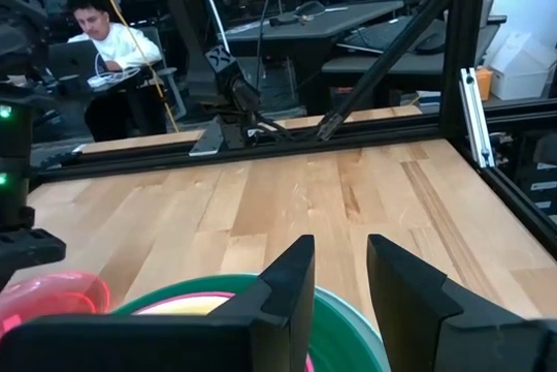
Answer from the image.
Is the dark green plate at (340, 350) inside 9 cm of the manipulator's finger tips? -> No.
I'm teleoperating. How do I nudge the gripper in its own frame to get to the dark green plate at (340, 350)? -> Right: 1.2 cm, down: 12.7 cm and forward: 8.1 cm.
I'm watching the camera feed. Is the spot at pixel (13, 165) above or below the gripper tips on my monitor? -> Above.
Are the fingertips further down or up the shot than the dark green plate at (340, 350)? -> Up.
